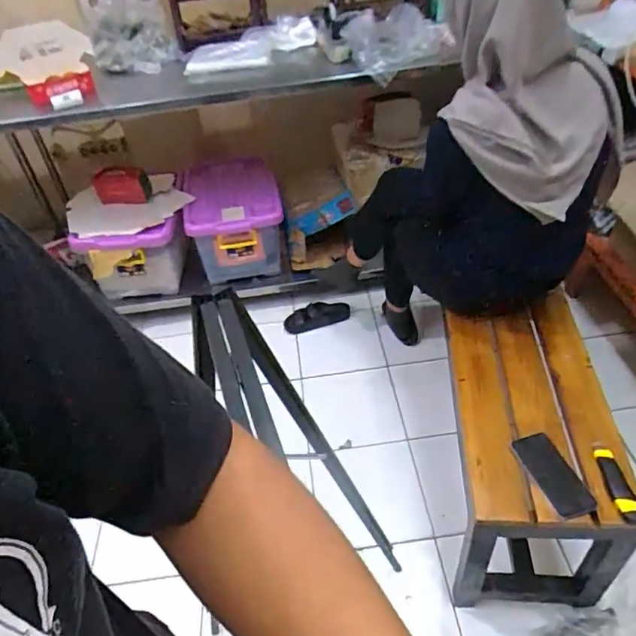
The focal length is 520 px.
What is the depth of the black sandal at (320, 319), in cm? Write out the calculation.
Endpoints: (283, 324), (349, 306)
Actual size ≈ 24.7 cm
Apparent size = √((349 − 283)² + (324 − 306)²) = 68 px
Depth = focal length × actual size ÷ apparent size = 520 × 24.7 ÷ 68 = 188.9 cm
